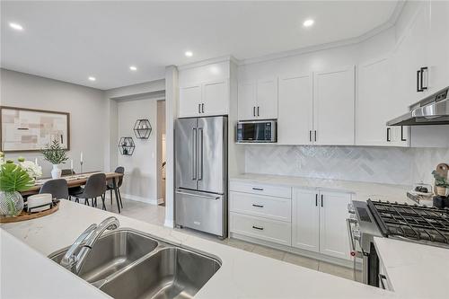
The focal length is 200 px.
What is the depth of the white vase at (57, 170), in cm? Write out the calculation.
Endpoints: (56, 164), (56, 178)
Real span ≈ 24.7 cm
Span in pixels = 178 - 164 = 14 px
Distance = focal length · real span / span in pixels = 200 · 24.7 / 14 = 352.9 cm
